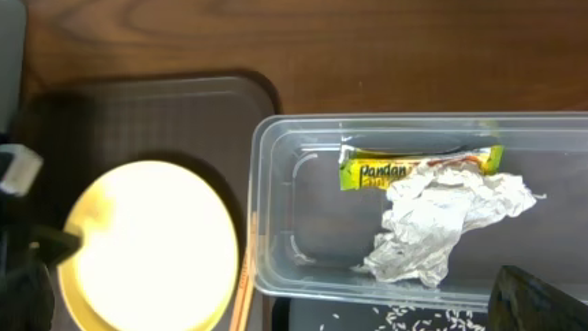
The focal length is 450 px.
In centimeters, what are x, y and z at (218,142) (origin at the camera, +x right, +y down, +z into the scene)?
(-7.8, -2.3, 44.7)

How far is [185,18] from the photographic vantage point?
47.3 centimetres

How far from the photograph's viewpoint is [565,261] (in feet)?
1.274

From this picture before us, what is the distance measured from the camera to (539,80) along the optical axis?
413mm

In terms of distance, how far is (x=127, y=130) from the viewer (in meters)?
0.464

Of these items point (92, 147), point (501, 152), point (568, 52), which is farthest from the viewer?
point (92, 147)

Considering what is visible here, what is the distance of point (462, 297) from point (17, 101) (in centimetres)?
50.3

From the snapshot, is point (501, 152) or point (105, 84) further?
point (105, 84)

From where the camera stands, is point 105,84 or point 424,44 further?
point 105,84

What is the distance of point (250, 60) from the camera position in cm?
45.6

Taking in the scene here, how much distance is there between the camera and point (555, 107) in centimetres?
40.9

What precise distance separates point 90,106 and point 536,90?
449 mm

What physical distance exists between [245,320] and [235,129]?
0.599 ft

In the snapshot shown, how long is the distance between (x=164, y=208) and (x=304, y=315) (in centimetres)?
17.2

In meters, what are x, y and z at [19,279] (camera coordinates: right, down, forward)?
(-0.054, 0.023, 0.085)

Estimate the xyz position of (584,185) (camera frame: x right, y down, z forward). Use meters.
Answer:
(0.246, 0.016, 0.392)

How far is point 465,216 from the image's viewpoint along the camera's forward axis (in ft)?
1.266

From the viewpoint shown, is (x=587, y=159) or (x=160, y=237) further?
(x=160, y=237)

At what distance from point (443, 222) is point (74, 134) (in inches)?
15.20

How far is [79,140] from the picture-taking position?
0.471 metres

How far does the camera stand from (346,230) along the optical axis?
41.6 cm

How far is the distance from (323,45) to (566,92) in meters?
0.225

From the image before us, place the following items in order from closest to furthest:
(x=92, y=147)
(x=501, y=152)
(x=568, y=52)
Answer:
(x=501, y=152)
(x=568, y=52)
(x=92, y=147)
